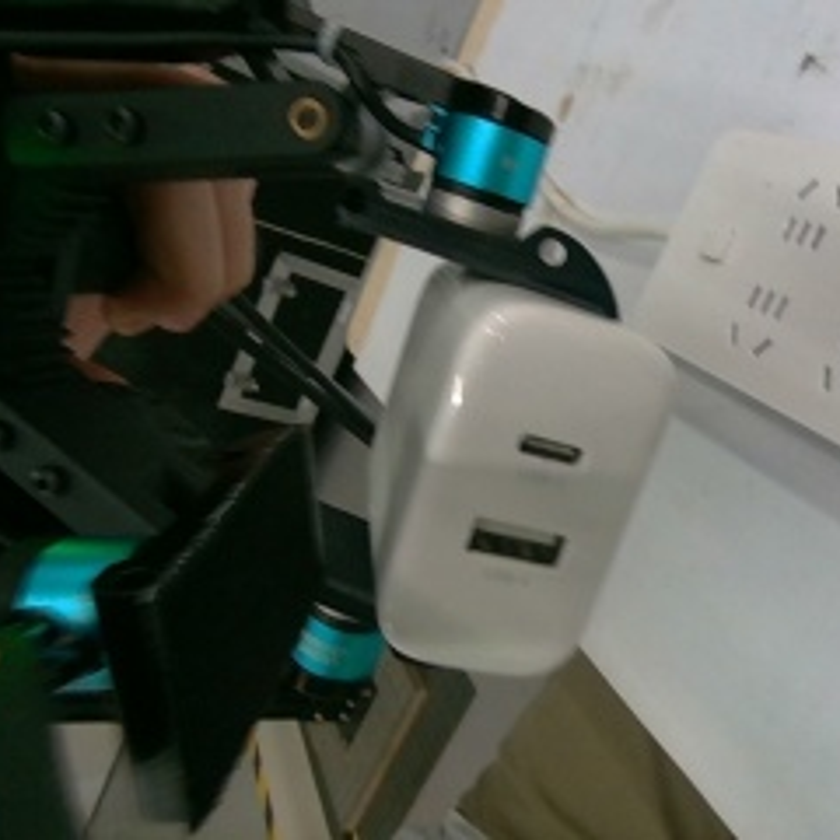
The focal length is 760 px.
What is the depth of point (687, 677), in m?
0.282
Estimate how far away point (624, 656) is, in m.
0.308
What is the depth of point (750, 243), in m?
0.268
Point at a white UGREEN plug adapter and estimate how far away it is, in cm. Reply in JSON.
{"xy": [526, 411], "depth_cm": 7.7}
